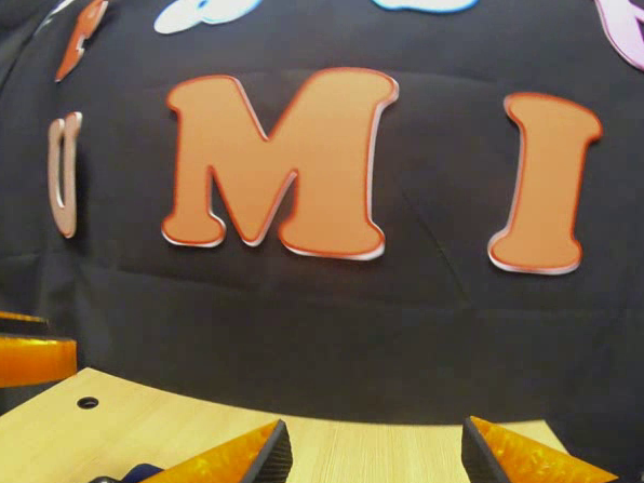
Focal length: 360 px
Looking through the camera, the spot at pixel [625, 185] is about 41.8 cm away.
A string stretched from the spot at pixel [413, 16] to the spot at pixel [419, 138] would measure 25.0 cm.
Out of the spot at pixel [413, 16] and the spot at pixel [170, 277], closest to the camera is the spot at pixel [413, 16].
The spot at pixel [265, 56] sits 47.6 cm from the camera.
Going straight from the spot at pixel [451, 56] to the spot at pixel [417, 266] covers 37.8 cm.
